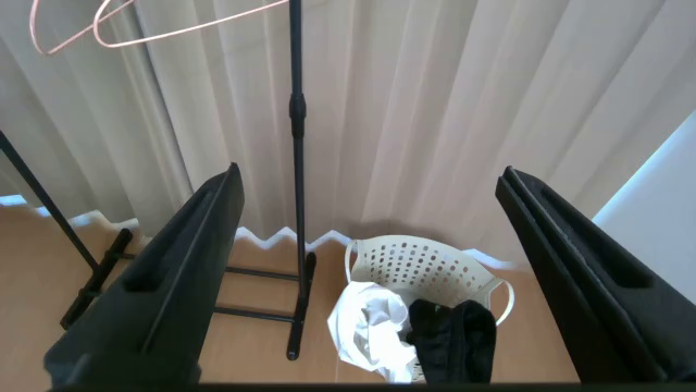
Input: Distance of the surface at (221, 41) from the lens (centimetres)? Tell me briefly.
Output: 87.2 cm or so.
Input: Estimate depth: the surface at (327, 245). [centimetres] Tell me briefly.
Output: Depth: 152.8 cm.
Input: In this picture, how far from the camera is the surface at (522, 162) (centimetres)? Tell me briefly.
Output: Looks like 111.2 cm.
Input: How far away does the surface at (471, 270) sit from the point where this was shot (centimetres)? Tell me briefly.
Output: Roughly 114.4 cm from the viewpoint.
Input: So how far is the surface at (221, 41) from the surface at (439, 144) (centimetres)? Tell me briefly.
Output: Best guess: 65.8 cm.
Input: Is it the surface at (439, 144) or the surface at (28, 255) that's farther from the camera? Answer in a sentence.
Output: That would be the surface at (28, 255).
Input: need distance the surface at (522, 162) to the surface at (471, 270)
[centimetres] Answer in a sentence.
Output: It comes to 37.8 cm.
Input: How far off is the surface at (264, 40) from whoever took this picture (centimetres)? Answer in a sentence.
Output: The depth is 89.7 cm.
